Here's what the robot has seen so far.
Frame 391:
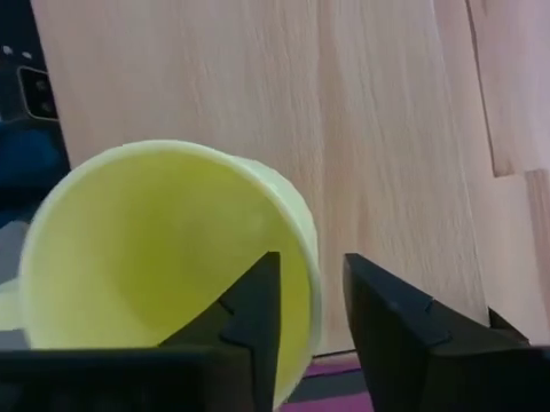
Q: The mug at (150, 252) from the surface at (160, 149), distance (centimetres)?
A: 5.2 cm.
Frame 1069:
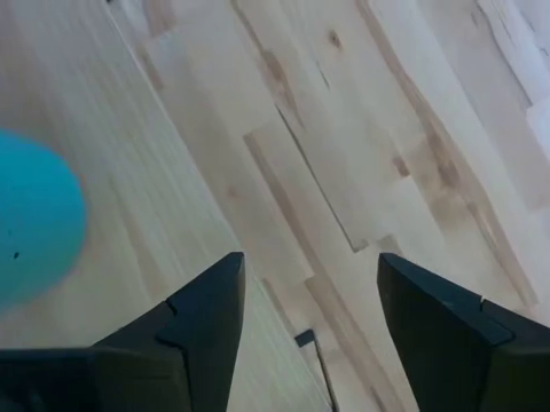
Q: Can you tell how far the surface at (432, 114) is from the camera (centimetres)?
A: 37.5 cm.
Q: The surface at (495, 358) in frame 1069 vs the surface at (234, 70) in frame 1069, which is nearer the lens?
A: The surface at (495, 358) in frame 1069.
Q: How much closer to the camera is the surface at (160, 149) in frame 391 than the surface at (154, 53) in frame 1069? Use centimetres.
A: 27.0 cm.
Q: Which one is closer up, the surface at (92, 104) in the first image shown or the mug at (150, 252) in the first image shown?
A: The mug at (150, 252) in the first image shown.
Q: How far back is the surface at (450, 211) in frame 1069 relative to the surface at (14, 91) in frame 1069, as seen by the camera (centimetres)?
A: 14.3 cm.
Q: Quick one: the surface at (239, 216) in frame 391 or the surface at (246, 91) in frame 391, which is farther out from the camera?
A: The surface at (246, 91) in frame 391.
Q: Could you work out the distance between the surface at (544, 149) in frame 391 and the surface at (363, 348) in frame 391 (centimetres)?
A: 31.2 cm.
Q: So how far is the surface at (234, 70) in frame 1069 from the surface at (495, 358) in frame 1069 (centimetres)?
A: 36.6 cm.
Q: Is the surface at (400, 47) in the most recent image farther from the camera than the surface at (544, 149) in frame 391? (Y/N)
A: Y.
